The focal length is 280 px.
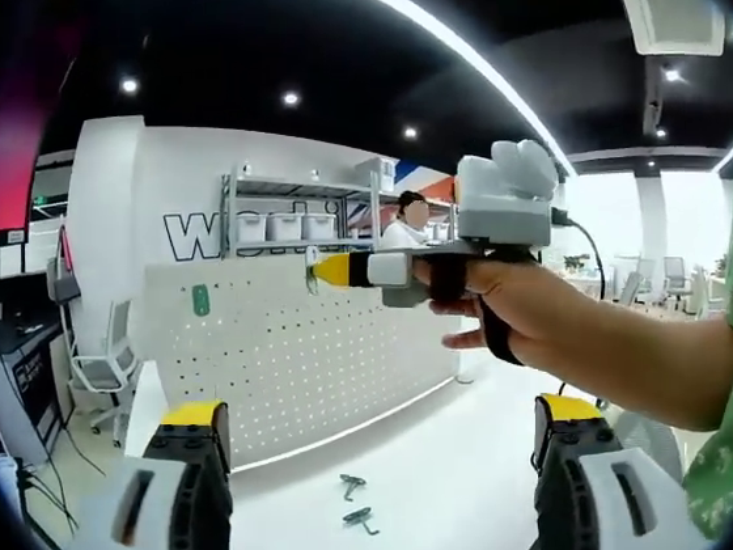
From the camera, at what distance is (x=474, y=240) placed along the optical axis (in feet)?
0.540

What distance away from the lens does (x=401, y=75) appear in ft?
7.622

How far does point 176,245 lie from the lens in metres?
2.174

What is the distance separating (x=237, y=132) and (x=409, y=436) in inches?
122.10

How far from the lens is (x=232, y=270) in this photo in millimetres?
376

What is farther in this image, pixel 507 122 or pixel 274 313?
pixel 507 122

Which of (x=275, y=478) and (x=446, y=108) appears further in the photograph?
(x=446, y=108)

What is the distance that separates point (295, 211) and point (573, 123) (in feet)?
13.325

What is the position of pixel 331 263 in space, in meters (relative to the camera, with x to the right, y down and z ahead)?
(-0.027, -0.009, 0.217)

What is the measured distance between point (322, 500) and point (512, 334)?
385 mm

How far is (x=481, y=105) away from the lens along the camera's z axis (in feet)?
9.168

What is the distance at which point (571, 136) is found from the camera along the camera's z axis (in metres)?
3.067

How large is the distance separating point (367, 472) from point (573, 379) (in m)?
0.396

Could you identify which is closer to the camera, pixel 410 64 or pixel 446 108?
pixel 410 64

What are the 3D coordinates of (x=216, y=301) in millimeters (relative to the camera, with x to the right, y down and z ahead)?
(-220, 39, 362)

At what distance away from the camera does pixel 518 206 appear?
0.491 feet

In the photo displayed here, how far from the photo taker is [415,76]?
233.9cm

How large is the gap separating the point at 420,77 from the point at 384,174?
1.216 metres

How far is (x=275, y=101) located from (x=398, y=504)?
3.360 m

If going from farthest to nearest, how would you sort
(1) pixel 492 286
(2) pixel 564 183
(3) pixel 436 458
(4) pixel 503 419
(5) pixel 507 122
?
(2) pixel 564 183
(5) pixel 507 122
(4) pixel 503 419
(3) pixel 436 458
(1) pixel 492 286

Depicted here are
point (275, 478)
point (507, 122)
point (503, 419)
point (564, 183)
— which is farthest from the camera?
point (564, 183)

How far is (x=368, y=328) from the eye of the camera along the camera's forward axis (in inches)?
21.19

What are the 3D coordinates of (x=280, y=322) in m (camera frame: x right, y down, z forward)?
(-0.138, 0.077, 0.427)
